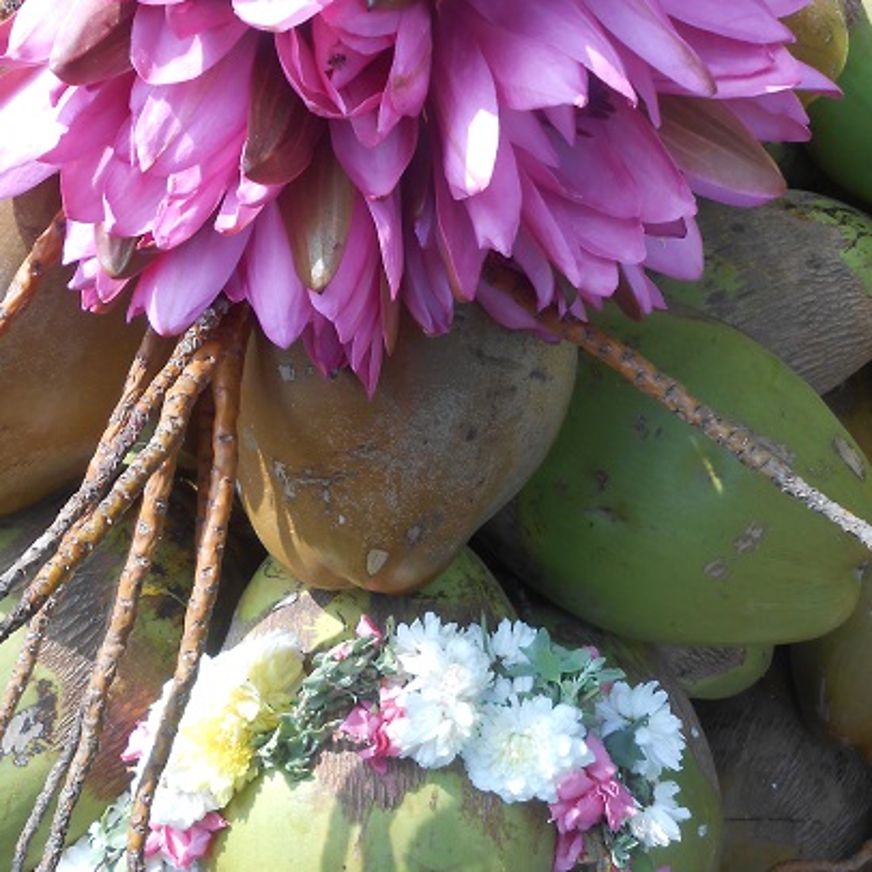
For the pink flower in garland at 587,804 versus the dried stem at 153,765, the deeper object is the pink flower in garland.
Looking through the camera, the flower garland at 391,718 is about 86.8 centimeters away.
